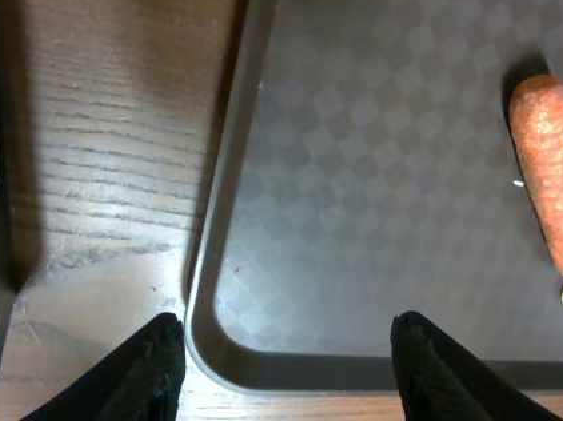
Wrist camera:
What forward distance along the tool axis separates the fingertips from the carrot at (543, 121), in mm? 112 mm.
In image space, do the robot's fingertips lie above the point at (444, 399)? Yes.
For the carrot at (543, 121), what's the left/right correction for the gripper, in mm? Right by 115 mm.
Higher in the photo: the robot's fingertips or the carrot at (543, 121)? The carrot at (543, 121).
